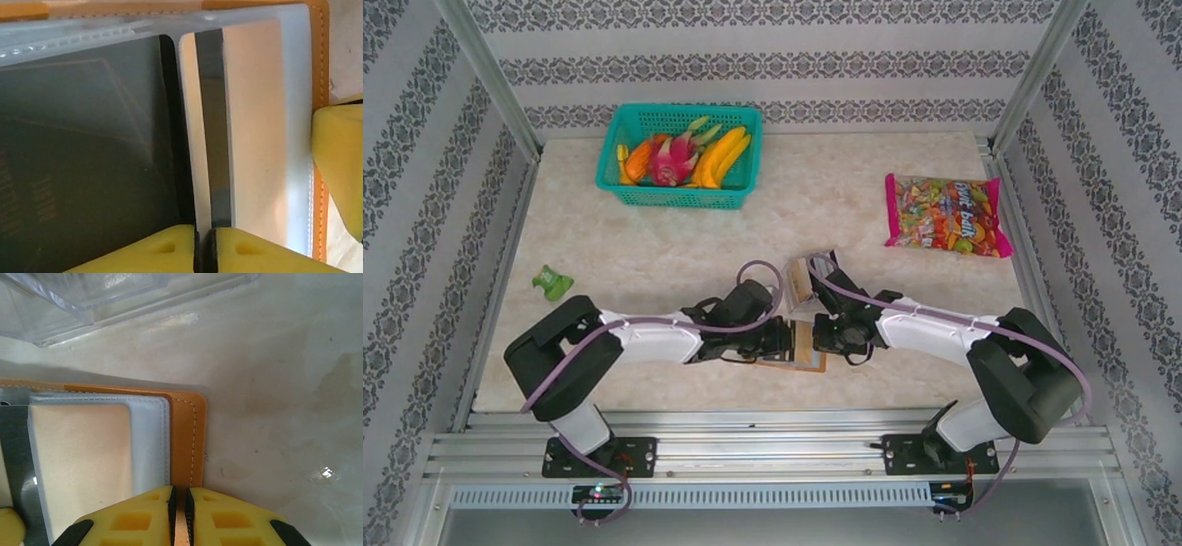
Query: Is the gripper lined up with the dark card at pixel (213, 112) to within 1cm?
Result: No.
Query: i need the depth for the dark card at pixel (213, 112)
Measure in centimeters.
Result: 9.8
